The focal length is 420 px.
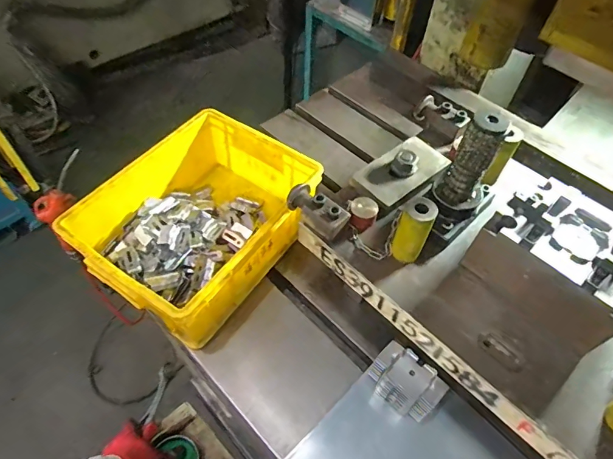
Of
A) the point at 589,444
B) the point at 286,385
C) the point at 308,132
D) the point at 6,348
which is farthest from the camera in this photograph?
the point at 6,348

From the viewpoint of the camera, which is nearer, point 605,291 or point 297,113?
point 605,291

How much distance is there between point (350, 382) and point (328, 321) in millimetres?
125

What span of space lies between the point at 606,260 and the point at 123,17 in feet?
8.872

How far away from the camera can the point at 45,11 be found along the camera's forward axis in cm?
222.0

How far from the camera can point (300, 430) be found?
1.928 feet

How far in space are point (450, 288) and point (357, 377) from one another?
0.190m

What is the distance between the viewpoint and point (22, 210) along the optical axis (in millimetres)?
1874

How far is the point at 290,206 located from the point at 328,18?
110.6 centimetres

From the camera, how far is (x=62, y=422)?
174.1 centimetres

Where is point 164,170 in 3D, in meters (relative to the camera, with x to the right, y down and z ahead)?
(-0.249, -0.103, 0.743)

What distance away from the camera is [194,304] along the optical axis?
544mm

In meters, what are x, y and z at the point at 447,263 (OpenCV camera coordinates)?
(0.200, 0.048, 0.599)

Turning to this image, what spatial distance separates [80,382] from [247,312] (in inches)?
57.18

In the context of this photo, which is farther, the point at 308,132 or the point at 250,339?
the point at 308,132

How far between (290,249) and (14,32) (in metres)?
2.333

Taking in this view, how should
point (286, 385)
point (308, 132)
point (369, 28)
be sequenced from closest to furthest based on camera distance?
point (286, 385) < point (308, 132) < point (369, 28)

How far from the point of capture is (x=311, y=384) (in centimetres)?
62.3

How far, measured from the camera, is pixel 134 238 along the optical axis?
2.224 ft

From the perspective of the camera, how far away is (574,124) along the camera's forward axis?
3.569ft

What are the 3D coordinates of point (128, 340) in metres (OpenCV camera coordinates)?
(-0.742, 0.464, 1.765)

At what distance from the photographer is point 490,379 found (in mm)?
495

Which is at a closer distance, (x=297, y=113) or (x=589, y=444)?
(x=589, y=444)
